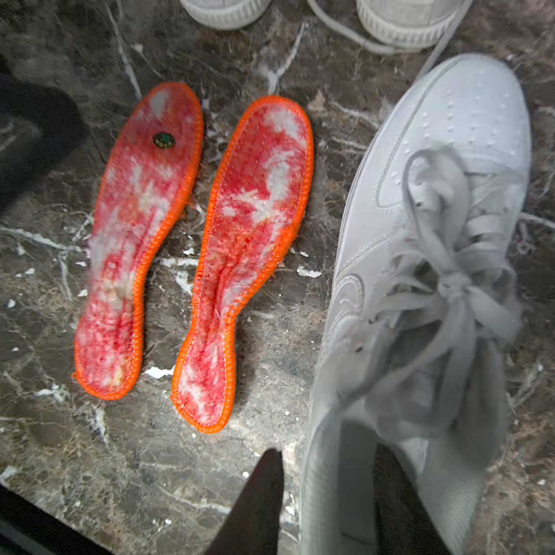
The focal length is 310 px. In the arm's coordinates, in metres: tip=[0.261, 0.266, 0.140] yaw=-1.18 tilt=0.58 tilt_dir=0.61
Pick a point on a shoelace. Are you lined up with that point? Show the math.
Shoelace: pixel (459, 237)
Spot straight below the gripper: (331, 443)
Offset right in the picture ≈ 0.053 m
Offset up in the picture ≈ 0.074 m
Picture right, in the arm's axes = (cos(yaw), sin(yaw)) = (cos(-1.18), sin(-1.18)) = (0.381, -0.925)
Picture up, in the arm's axes = (-sin(yaw), cos(yaw)) = (0.925, 0.381)
Move = offset right · picture right + offset up · picture up = 0.053 · (0.381, -0.925) + 0.074 · (0.925, 0.381) = (0.089, -0.021) m
Goal = tip + move = (0.261, 0.266) + (0.089, -0.021) = (0.350, 0.245) m
Distance to move = √(0.089² + (-0.021)²) = 0.091 m
Lined up (within 0.02 m)? 0.091 ≥ 0.02, so no
